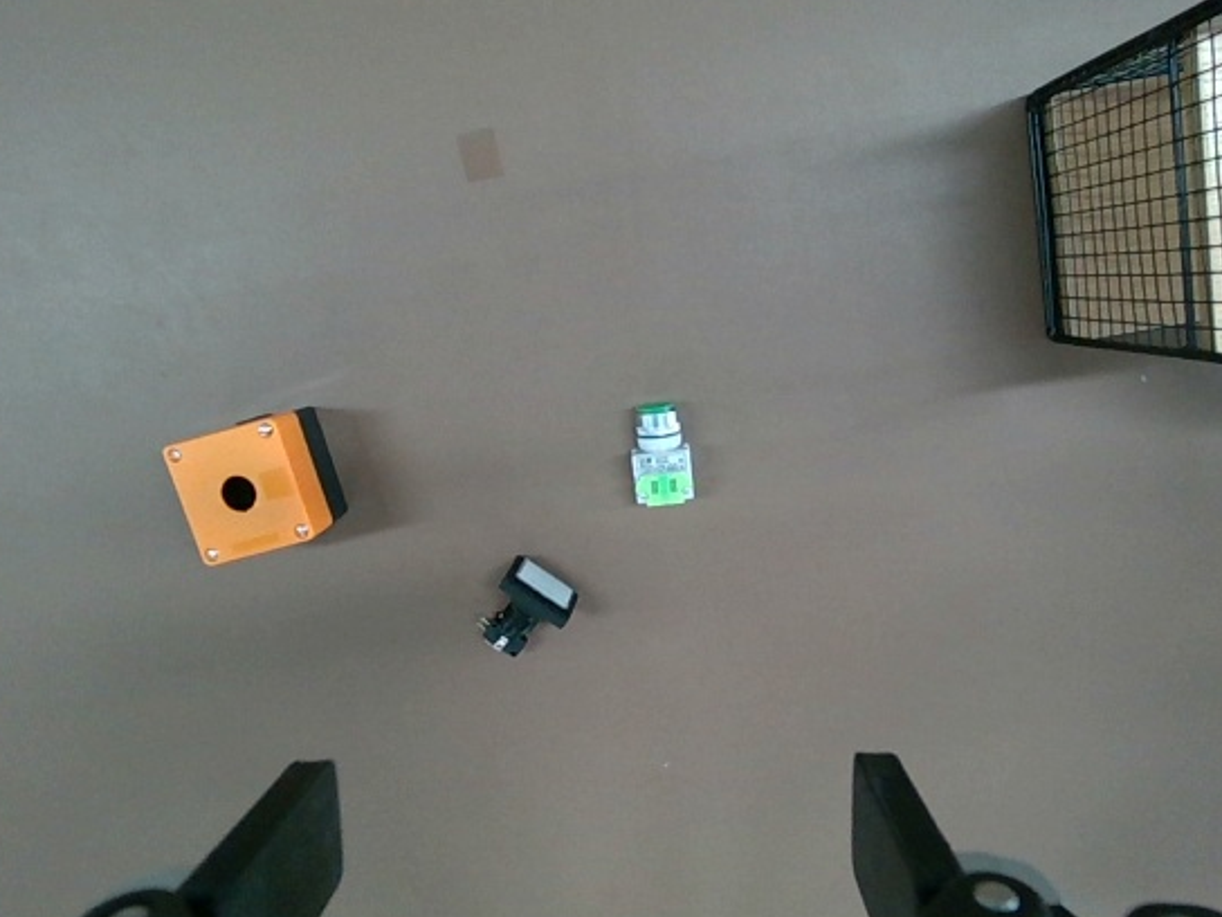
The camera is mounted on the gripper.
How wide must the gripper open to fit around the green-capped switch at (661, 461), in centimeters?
3.7
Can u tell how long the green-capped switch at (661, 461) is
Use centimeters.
6.3
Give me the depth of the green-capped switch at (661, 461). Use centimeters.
55.3
